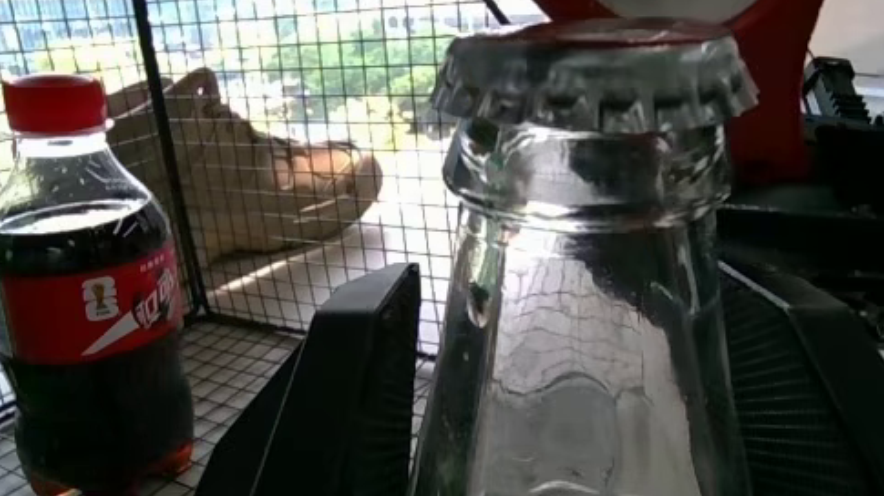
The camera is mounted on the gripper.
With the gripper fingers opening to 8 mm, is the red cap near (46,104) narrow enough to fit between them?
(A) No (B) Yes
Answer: A
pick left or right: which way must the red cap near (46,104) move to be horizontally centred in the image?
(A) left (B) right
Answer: B
